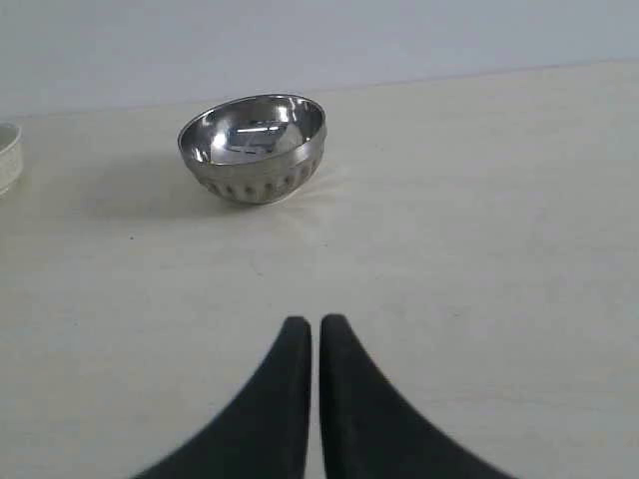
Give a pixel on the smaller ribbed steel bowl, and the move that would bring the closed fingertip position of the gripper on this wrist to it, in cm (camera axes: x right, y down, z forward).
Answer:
[255, 147], offset (-6.1, -10.3, 36.0)

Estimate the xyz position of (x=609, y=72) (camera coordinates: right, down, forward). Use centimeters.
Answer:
(35.3, -17.9, 60.3)

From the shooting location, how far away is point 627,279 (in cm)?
33.6

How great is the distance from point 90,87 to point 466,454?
2.440 ft

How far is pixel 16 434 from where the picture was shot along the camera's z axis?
0.976ft

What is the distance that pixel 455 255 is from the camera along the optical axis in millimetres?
376

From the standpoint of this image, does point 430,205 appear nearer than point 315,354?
No

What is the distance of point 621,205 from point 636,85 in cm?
24.6

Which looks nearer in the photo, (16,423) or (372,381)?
(372,381)

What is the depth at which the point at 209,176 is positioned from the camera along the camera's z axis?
0.42 meters

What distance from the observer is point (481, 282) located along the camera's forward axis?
0.35 m

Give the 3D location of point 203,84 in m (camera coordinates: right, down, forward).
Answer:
(-0.158, -0.187, 0.680)

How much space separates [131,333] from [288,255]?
12.9 centimetres

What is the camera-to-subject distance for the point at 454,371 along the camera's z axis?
0.969 ft

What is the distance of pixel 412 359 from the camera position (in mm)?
305

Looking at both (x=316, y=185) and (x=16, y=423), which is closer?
(x=16, y=423)

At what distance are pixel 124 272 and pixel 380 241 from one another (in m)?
0.21

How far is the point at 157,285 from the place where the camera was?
0.39 m
